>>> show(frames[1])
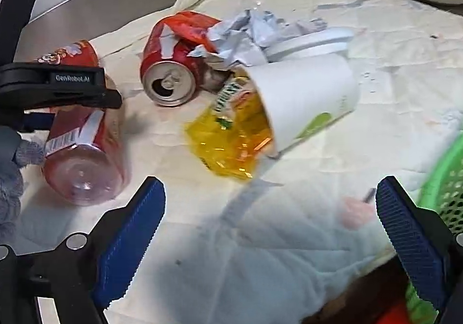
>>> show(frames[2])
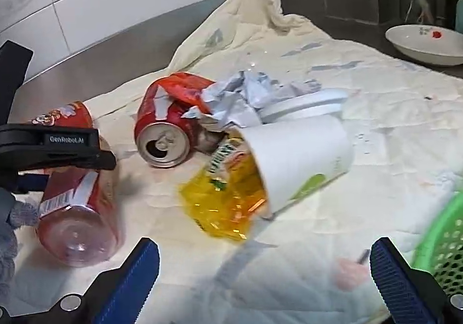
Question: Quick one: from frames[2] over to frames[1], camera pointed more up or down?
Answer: Down

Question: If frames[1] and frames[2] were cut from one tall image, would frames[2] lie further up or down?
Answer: Up

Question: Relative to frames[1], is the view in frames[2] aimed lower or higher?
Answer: Higher

